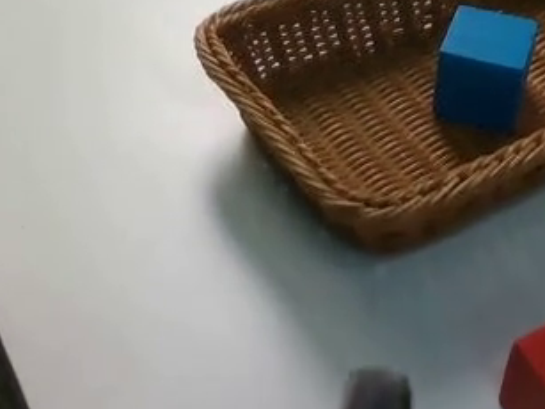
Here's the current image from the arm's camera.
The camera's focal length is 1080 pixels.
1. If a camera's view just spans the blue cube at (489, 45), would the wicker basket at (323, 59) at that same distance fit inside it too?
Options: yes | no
no
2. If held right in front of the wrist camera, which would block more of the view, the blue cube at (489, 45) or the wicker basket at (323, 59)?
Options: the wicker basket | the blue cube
the wicker basket
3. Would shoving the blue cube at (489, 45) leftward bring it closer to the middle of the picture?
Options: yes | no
yes
